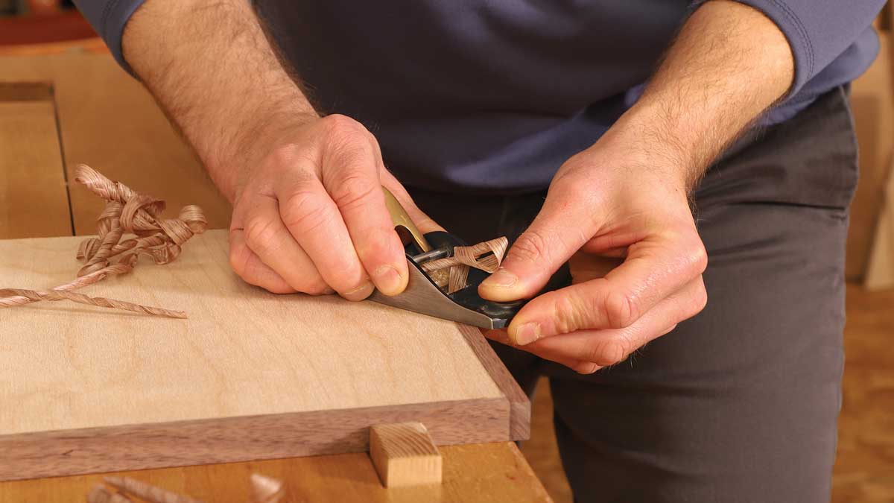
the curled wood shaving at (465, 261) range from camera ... 675 mm
